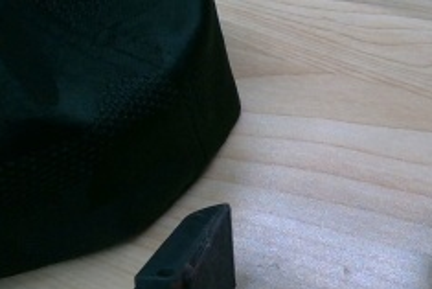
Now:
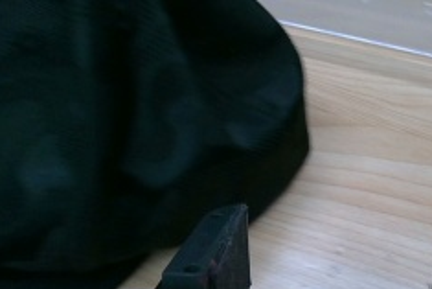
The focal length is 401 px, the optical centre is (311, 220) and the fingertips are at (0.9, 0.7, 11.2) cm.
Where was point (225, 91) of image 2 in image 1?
[68, 19]
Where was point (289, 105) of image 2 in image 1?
[181, 46]
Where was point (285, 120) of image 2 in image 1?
[173, 71]
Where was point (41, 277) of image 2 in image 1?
out of view
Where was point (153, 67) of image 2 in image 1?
out of view
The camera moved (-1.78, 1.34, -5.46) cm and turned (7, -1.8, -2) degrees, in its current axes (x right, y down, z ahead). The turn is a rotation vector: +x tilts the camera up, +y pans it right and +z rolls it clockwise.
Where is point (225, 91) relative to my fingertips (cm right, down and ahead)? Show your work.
In image 1: (68, 19)
Lens distortion: small
With the camera's turn undone = (68, 19) rotated by (-7, 1.8, 2) degrees = (103, 72)
Shift in x = 103 - 225 = -122 px
Pixels from centre = 103 - 311 = -208 px
Depth = (focal length · move right - pixels from centre · move ahead) / shift = (401 · (-1.78) - (-208) · (-5.46)) / (-122) = (-713.78 - 1135.68) / (-122) = -1849.46 / (-122) = 15.2 cm
Right of the camera = (x - centre x) · depth / focal length = (225 - 311) · 15.2 / 401 = -3.3 cm
Down from the camera = (y - centre y) · depth / focal length = (91 - 220) · 15.2 / 401 = -4.9 cm
From the fingertips = (right, down, depth) - fingertips = (-3.3, -4.9, 15.2) - (0.9, 0.7, 11.2) = (-4.2, -5.6, 4.0) cm
If I closed now, would that point be between the fingertips? no
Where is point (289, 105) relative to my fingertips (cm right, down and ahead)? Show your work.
In image 1: (181, 46)
Lens distortion: small
With the camera's turn undone = (181, 46) rotated by (-7, 1.8, 2) degrees = (205, 99)
Shift in x = 205 - 289 = -84 px
Pixels from centre = 205 - 311 = -106 px
Depth = (focal length · move right - pixels from centre · move ahead) / shift = (401 · (-1.78) - (-106) · (-5.46)) / (-84) = (-713.78 - 578.76) / (-84) = -1292.54 / (-84) = 15.4 cm
Right of the camera = (x - centre x) · depth / focal length = (289 - 311) · 15.4 / 401 = -0.8 cm
Down from the camera = (y - centre y) · depth / focal length = (105 - 220) · 15.4 / 401 = -4.4 cm
From the fingertips = (right, down, depth) - fingertips = (-0.8, -4.4, 15.4) - (0.9, 0.7, 11.2) = (-1.7, -5.1, 4.2) cm
If I closed now, would that point be between the fingertips? no
